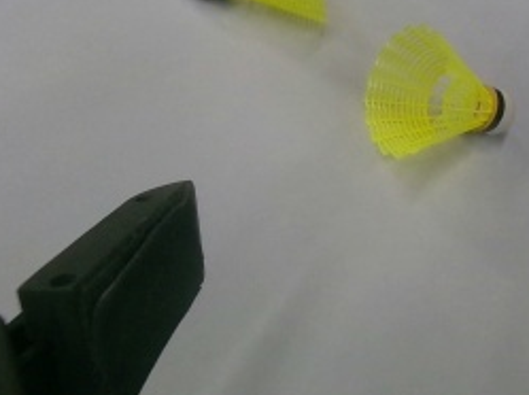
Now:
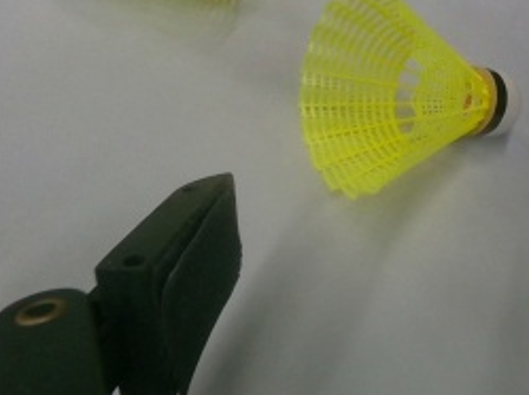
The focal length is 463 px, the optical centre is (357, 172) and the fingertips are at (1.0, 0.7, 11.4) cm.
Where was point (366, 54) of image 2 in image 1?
[413, 70]
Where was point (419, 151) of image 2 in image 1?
[441, 136]
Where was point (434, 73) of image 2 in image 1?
[457, 86]
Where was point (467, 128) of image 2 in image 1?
[475, 124]
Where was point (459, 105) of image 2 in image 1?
[472, 108]
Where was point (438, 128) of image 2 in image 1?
[456, 122]
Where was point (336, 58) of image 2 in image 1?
[393, 71]
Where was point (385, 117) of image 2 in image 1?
[421, 113]
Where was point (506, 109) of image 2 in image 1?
[503, 115]
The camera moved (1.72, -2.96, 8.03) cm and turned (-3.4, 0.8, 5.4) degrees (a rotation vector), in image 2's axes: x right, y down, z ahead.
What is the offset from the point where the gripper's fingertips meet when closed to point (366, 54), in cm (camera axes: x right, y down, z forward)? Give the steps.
Match in image 1: (413, 70)
Lens distortion: small
Without the rotation = (413, 70) rotated by (3.4, -0.8, -5.4) degrees = (396, 36)
Disparity in x = 396 - 366 = 30 px
Pixels from centre = 396 - 357 = 39 px
Depth = (focal length × move right - pixels from centre × move ahead) / disparity = (463 × 1.72 - 39 × 8.03) / 30 = (796.36 - 313.17) / 30 = 483.19 / 30 = 16.1 cm
Right of the camera = (x - centre x) × depth / focal length = (366 - 357) × 16.1 / 463 = 0.3 cm
Down from the camera = (y - centre y) × depth / focal length = (54 - 172) × 16.1 / 463 = -4.1 cm
From the fingertips = (right, down, depth) - fingertips = (0.3, -4.1, 16.1) - (1.0, 0.7, 11.4) = (-0.7, -4.8, 4.7) cm
Would closing now pinch that exact spot? no
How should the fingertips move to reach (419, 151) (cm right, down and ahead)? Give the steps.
Match in image 1: (441, 136)
Lens distortion: small
Without the rotation = (441, 136) rotated by (3.4, -0.8, -5.4) degrees = (430, 101)
Disparity in y = 101 - 151 = -50 px
Pixels from centre = 101 - 172 = -71 px
Depth = (focal length × move down - pixels from centre × move ahead) / disparity = (463 × (-2.96) - (-71) × 8.03) / (-50) = (-1370.48 - (-570.13)) / (-50) = -800.35 / (-50) = 16.0 cm
Right of the camera = (x - centre x) × depth / focal length = (419 - 357) × 16.0 / 463 = 2.1 cm
Down from the camera = (y - centre y) × depth / focal length = (151 - 172) × 16.0 / 463 = -0.7 cm
From the fingertips = (right, down, depth) - fingertips = (2.1, -0.7, 16.0) - (1.0, 0.7, 11.4) = (1.1, -1.4, 4.6) cm
Would closing now pinch that exact spot? no
